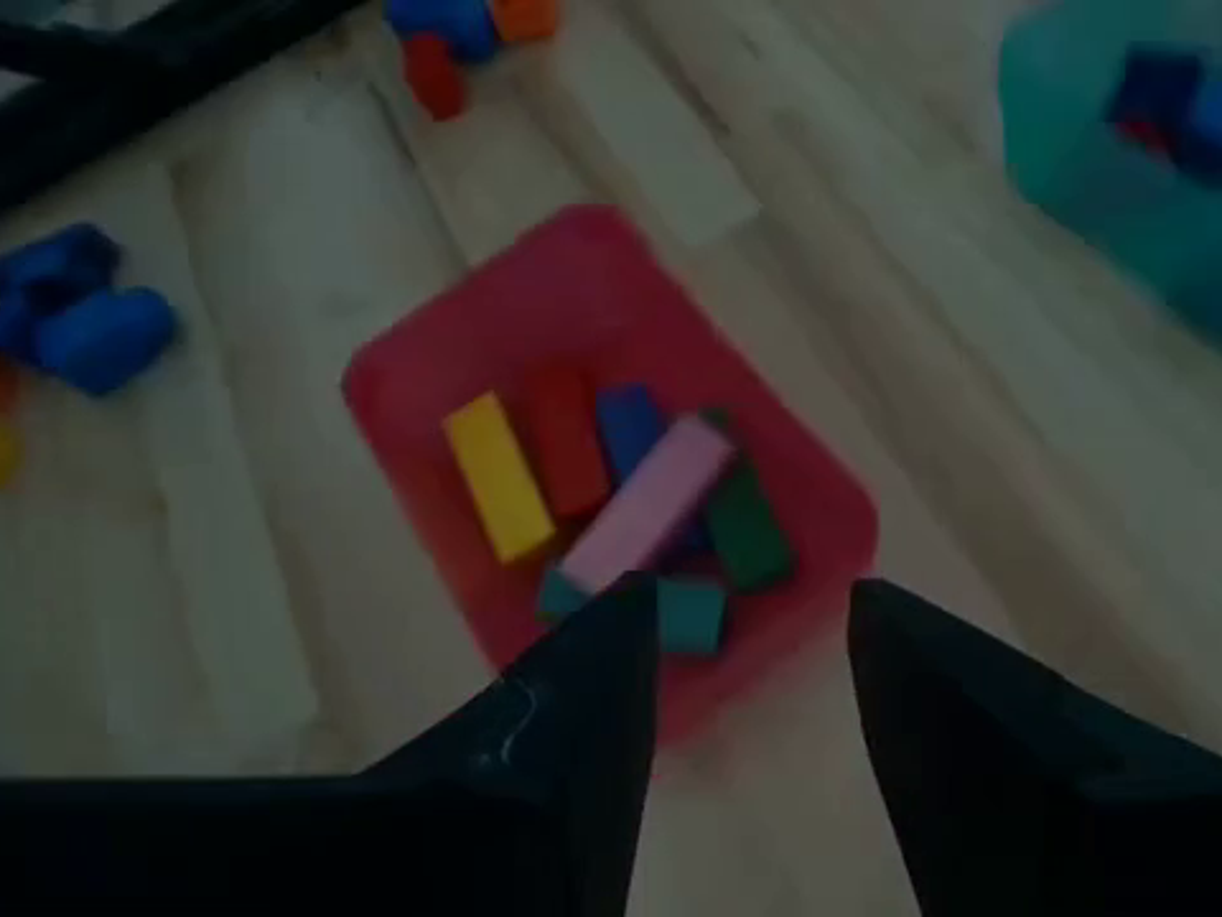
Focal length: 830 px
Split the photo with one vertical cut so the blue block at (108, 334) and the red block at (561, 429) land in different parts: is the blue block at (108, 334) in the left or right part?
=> left
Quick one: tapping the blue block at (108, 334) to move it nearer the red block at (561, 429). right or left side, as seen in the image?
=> left
